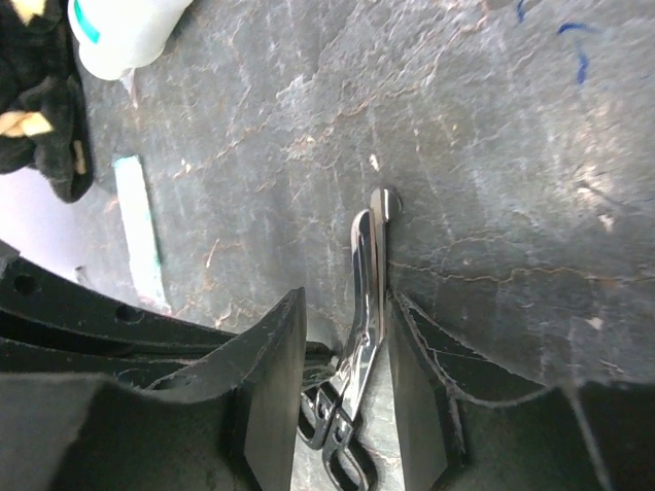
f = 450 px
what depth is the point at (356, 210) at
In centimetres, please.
15.8 cm.

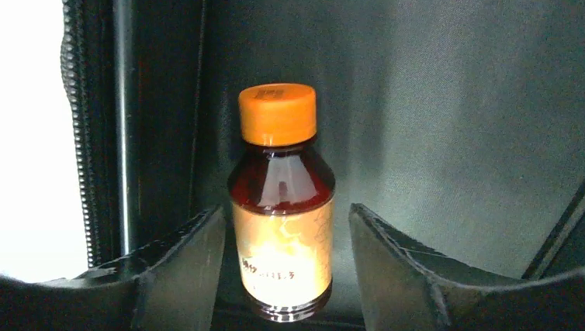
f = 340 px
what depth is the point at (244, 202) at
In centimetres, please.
12.7 cm.

